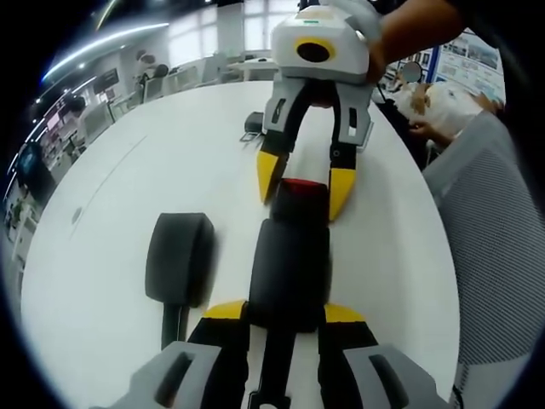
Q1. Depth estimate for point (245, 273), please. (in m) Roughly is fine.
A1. 0.14

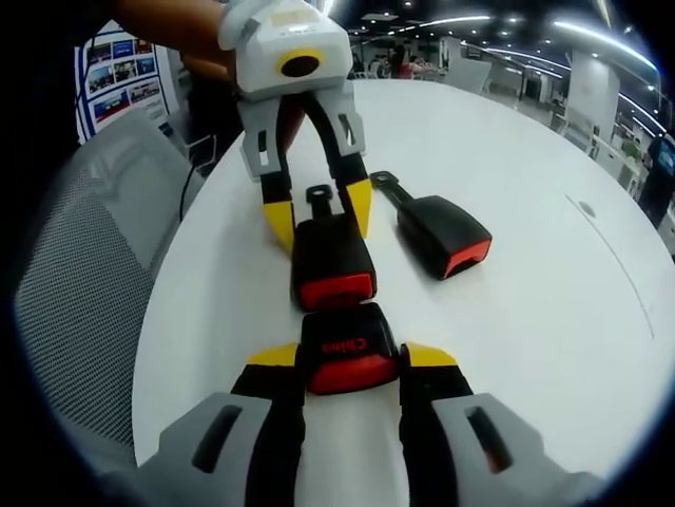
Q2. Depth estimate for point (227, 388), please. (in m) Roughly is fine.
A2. 0.11

